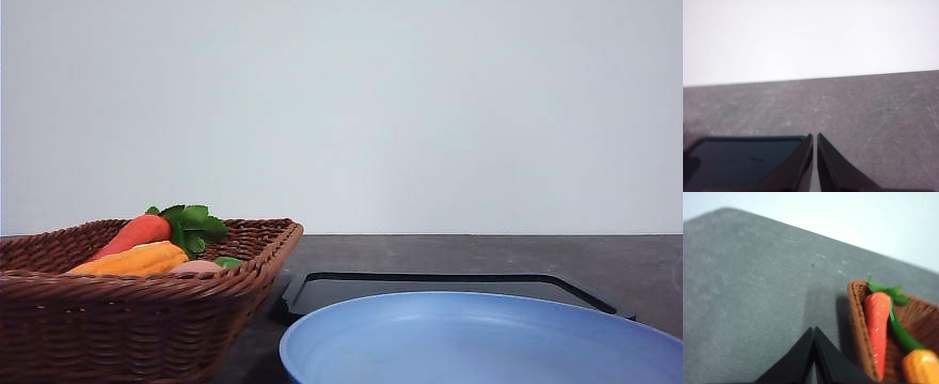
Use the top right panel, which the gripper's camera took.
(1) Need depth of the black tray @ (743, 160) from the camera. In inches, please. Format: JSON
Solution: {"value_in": 13.3}
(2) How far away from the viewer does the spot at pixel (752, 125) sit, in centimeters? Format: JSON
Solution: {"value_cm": 46.0}
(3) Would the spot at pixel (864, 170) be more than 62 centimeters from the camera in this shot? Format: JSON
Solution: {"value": false}
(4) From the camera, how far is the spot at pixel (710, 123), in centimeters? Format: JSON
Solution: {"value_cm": 49.4}
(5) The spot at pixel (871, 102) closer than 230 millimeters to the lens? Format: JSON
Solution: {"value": false}
